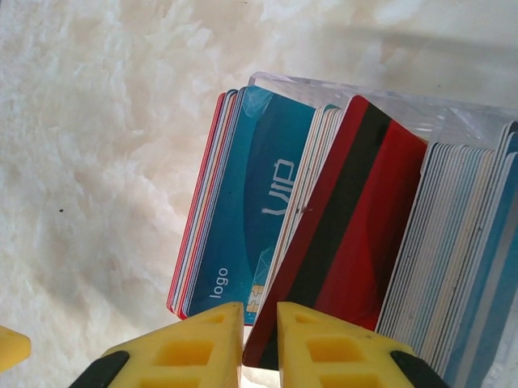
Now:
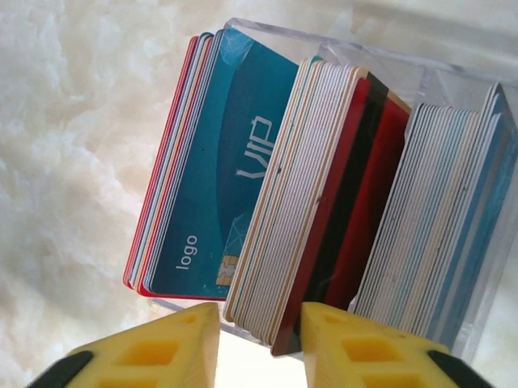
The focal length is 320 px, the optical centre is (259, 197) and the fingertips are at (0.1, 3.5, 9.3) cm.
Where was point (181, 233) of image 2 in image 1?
[214, 265]
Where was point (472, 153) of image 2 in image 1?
[487, 192]
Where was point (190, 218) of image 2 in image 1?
[221, 252]
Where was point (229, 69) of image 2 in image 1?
[251, 120]
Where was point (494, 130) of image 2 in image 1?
[510, 169]
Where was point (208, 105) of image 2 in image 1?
[234, 153]
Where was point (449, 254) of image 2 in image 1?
[466, 294]
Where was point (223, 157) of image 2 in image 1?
[249, 197]
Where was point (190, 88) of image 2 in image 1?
[219, 139]
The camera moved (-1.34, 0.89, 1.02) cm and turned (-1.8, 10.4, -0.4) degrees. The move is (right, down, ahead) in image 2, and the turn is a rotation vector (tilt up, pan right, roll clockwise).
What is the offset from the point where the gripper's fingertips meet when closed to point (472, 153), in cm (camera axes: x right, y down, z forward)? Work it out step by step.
In image 1: (487, 192)
Lens distortion: small
Corrected for the turn = (487, 192) rotated by (1.8, -10.4, 0.4) degrees = (409, 184)
Disparity in x = 409 - 472 = -63 px
Pixels from centre = 409 - 259 = 150 px
Depth = (focal length * move right - pixels from centre * move ahead) / disparity = (320 * (-1.34) - 150 * 1.02) / (-63) = (-428.8 - 153) / (-63) = -581.8 / (-63) = 9.2 cm
Right of the camera = (x - centre x) * depth / focal length = (472 - 259) * 9.2 / 320 = 6.1 cm
Down from the camera = (y - centre y) * depth / focal length = (153 - 197) * 9.2 / 320 = -1.3 cm
From the fingertips = (right, down, depth) - fingertips = (6.1, -1.3, 9.2) - (0.1, 3.5, 9.3) = (6.0, -4.8, -0.1) cm
Would the fingertips close on that exact spot? no
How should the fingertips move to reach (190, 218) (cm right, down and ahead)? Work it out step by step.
In image 1: (221, 252)
Lens distortion: small
Corrected for the turn = (221, 252) rotated by (1.8, -10.4, 0.4) degrees = (160, 243)
Disparity in x = 160 - 190 = -30 px
Pixels from centre = 160 - 259 = -99 px
Depth = (focal length * move right - pixels from centre * move ahead) / disparity = (320 * (-1.34) - (-99) * 1.02) / (-30) = (-428.8 - (-100.98)) / (-30) = -327.82 / (-30) = 10.9 cm
Right of the camera = (x - centre x) * depth / focal length = (190 - 259) * 10.9 / 320 = -2.4 cm
Down from the camera = (y - centre y) * depth / focal length = (218 - 197) * 10.9 / 320 = 0.7 cm
From the fingertips = (right, down, depth) - fingertips = (-2.4, 0.7, 10.9) - (0.1, 3.5, 9.3) = (-2.5, -2.8, 1.6) cm
Would the fingertips close on that exact spot? no
